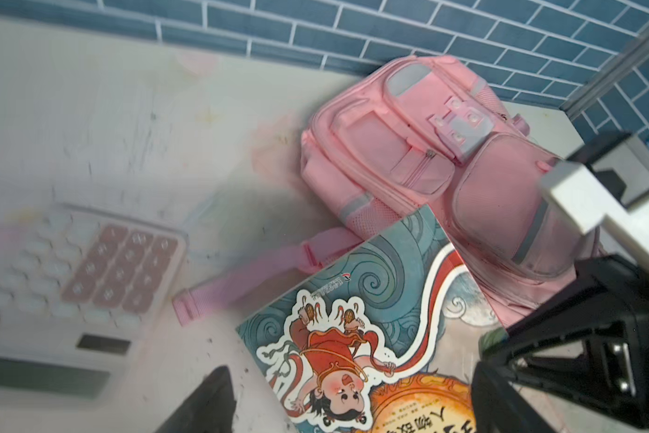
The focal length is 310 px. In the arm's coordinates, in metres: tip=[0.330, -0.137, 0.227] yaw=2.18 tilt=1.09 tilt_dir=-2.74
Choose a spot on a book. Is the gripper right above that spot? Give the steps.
Book: at (363, 346)
Going straight down, the gripper lands at: (248, 407)
Error right in the picture ≈ 0.051 m
Error up in the picture ≈ 0.026 m
Picture right, in the arm's axes = (cos(yaw), sin(yaw)) = (cos(2.18), sin(2.18)) = (-0.572, 0.820)
Picture up, in the arm's axes = (-sin(yaw), cos(yaw)) = (-0.820, -0.572)
Move = error right × picture right + error up × picture up = 0.051 × (-0.572, 0.820) + 0.026 × (-0.820, -0.572) = (-0.050, 0.027) m
Goal = tip + move = (0.330, -0.137) + (-0.050, 0.027) = (0.280, -0.110) m
Distance to move = √((-0.050)² + 0.027²) = 0.057 m
Lined up (within 0.02 m)? 0.057 ≥ 0.02, so no
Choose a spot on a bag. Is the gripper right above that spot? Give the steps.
Bag: at (416, 138)
Going straight down, the gripper lands at: (248, 407)
Error right in the picture ≈ 0.172 m
Error up in the picture ≈ 0.293 m
Picture right, in the arm's axes = (cos(yaw), sin(yaw)) = (cos(2.18), sin(2.18)) = (-0.572, 0.820)
Picture up, in the arm's axes = (-sin(yaw), cos(yaw)) = (-0.820, -0.572)
Move = error right × picture right + error up × picture up = 0.172 × (-0.572, 0.820) + 0.293 × (-0.820, -0.572) = (-0.339, -0.027) m
Goal = tip + move = (0.330, -0.137) + (-0.339, -0.027) = (-0.009, -0.164) m
Distance to move = √((-0.339)² + (-0.027)²) = 0.340 m
Lined up (within 0.02 m)? 0.340 ≥ 0.02, so no
